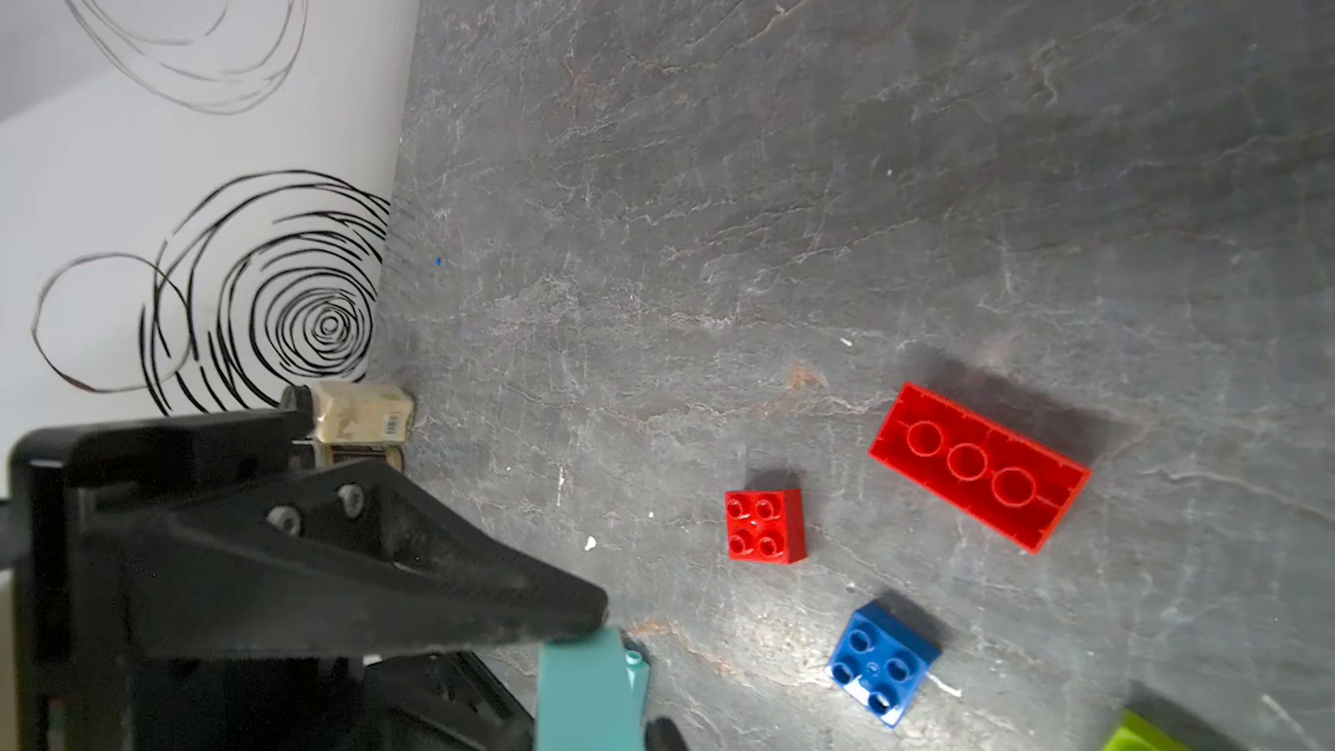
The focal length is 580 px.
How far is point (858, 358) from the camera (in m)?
0.267
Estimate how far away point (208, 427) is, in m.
0.129
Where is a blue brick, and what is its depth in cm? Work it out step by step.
Position in the image: (885, 657)
Opposite edges: (853, 697), (907, 628)
Size in pixels = sqrt((907 - 853)^2 + (697 - 628)^2) = 88 px
Physical size: about 3.5 cm
Depth = focal length * physical size / size in pixels = 580 * 3.5 / 88 = 23.1 cm
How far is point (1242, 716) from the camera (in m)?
0.182
